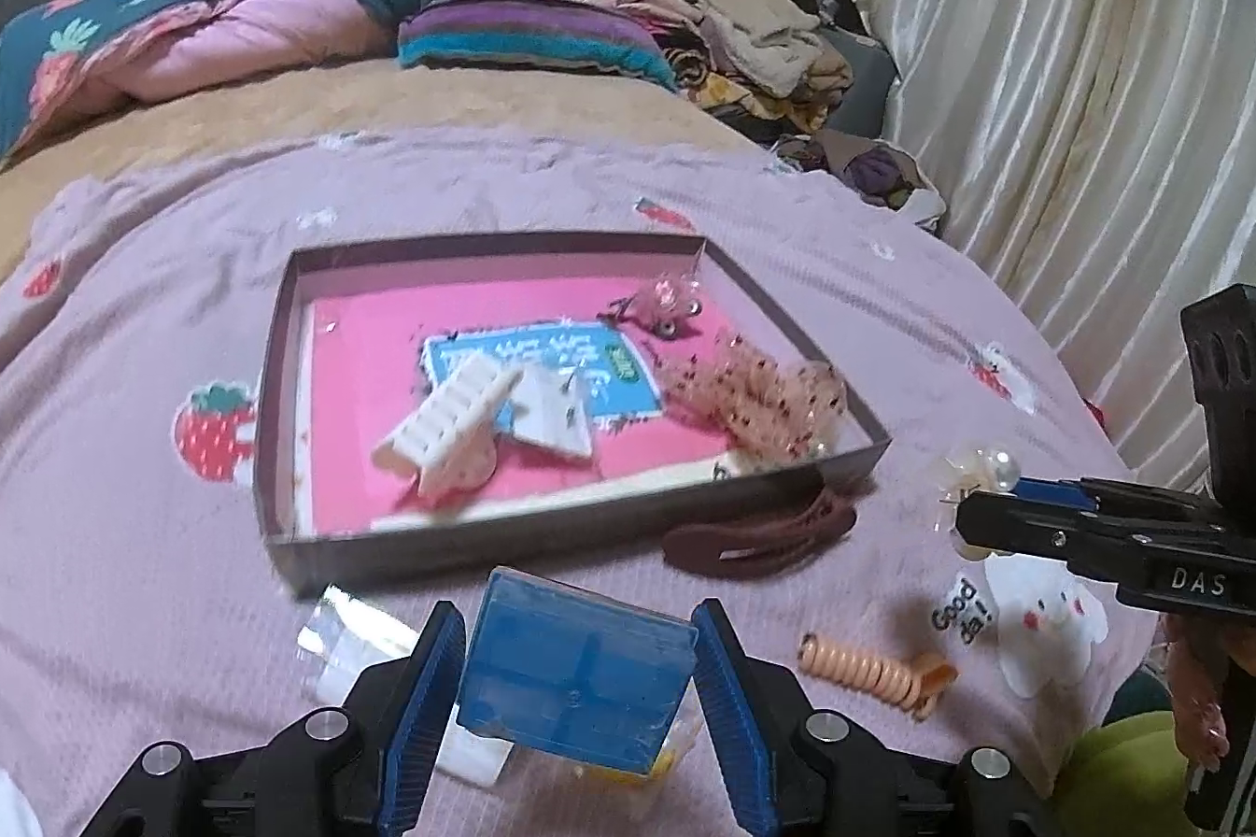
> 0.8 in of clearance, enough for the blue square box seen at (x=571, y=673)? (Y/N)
N
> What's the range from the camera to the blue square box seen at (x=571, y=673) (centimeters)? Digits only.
10.0
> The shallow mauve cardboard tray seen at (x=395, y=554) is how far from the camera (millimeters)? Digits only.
204
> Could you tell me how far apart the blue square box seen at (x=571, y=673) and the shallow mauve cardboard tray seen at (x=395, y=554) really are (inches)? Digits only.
4.8
